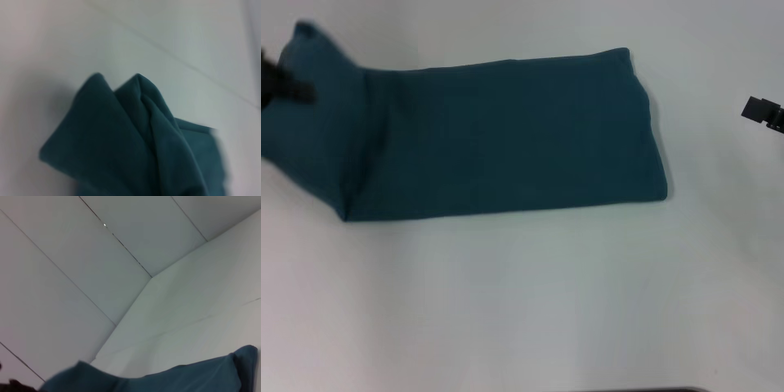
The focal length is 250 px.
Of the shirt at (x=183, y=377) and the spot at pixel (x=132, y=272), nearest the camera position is the shirt at (x=183, y=377).
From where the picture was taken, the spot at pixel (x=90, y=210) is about 131.3 cm away.
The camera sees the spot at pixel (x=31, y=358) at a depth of 92.5 cm.
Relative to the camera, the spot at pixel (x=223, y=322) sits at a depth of 51.9 cm.
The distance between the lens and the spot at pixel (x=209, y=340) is 50.1 cm.
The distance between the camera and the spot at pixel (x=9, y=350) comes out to 89.3 cm.
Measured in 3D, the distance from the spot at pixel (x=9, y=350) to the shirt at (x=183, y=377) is 69.5 cm.
